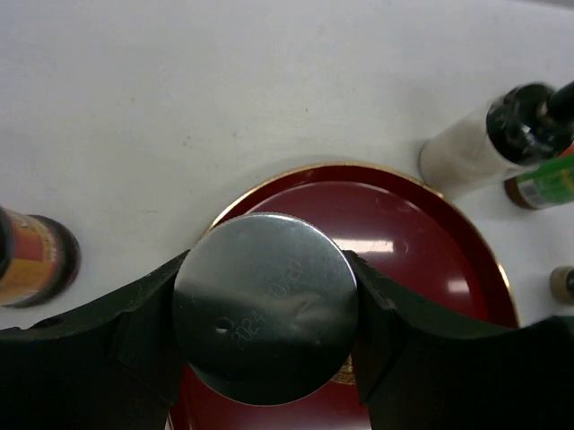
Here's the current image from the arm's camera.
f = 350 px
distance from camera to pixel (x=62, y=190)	11 in
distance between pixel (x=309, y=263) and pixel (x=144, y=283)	2 in
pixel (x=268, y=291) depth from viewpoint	4 in
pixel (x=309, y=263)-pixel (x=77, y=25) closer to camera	pixel (x=309, y=263)
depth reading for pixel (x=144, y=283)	4 in
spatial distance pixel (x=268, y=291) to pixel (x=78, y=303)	9 in
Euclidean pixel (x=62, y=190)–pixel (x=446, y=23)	17 in
